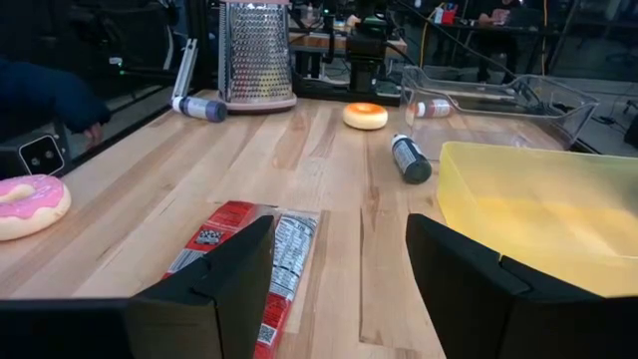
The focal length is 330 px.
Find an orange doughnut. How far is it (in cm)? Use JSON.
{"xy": [366, 115], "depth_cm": 57.3}
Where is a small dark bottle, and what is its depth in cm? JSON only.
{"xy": [411, 161], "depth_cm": 41.5}
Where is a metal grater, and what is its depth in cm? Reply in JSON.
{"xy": [256, 54], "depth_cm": 57.9}
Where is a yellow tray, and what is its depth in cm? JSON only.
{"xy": [538, 213], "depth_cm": 38.0}
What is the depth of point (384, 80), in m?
0.761
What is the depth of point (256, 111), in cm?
61.3
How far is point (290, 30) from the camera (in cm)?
173.2
